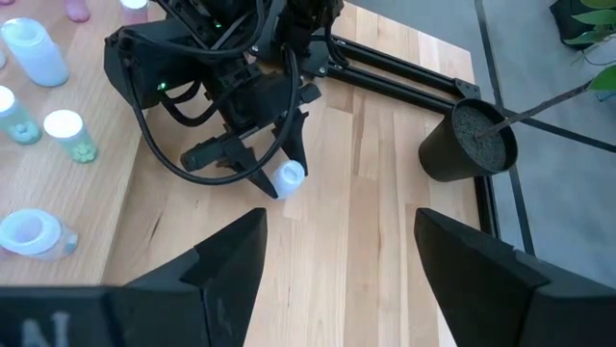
Query: My fingers vs the bottle seen at [37, 237]: how far apart, left to right?
Result: Left by 21.6 cm
Query: I'm aiming for the plant pot seen at [452, 160]: left or right from here?
Result: Right
Query: Does pointing the jaws straight at the bottle seen at [37, 237] require an upward or a downward shift in the gripper camera image?
Result: Down
Query: How far must the end effector move forward until its tips are level with the bottle seen at [37, 237]?
Result: Approximately 9.9 cm
Query: Along the gripper's forward direction, how far do the fingertips have left to the plant pot seen at [452, 160]?
Result: Approximately 33.9 cm
